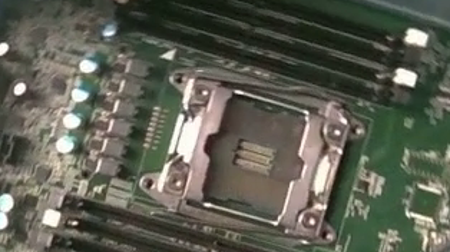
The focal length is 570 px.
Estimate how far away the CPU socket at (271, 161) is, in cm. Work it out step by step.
Real size ~ 8.4 cm
Edges: (174, 135), (333, 178)
Apparent size = sqrt((333 - 174)**2 + (178 - 135)**2) = 165 px
Distance = focal length * real size / apparent size = 570 * 8.4 / 165 = 29.0 cm
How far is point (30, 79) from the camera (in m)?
0.29
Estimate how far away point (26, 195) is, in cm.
28.9
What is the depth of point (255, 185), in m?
0.29
